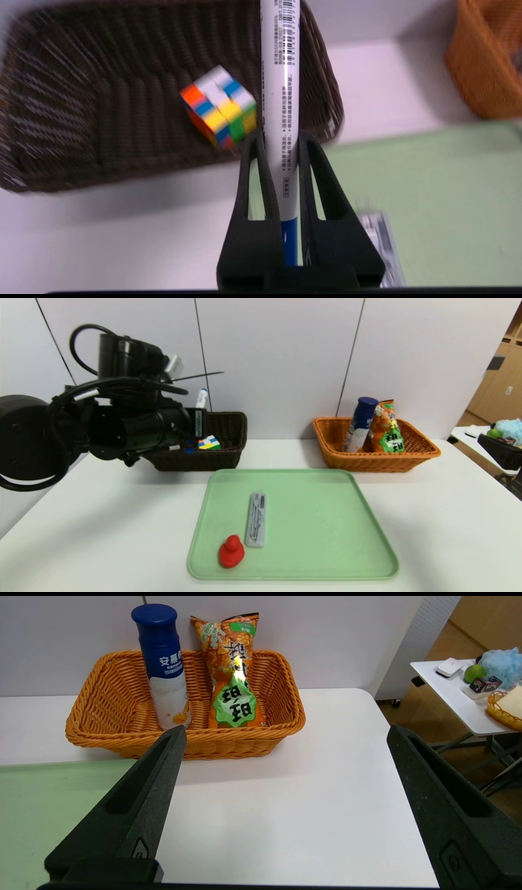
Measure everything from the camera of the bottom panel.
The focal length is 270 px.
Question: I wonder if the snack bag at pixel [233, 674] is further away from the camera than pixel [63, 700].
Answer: Nope

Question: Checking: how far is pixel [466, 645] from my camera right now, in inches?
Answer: It's 95.0 inches away.

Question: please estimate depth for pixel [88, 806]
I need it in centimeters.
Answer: Approximately 33.6 centimeters.

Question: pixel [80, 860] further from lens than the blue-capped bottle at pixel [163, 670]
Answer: Nope

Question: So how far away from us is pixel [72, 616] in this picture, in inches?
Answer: I'd say 14.8 inches.

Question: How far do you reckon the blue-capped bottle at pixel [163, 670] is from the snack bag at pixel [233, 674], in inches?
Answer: Roughly 3.6 inches in a straight line.

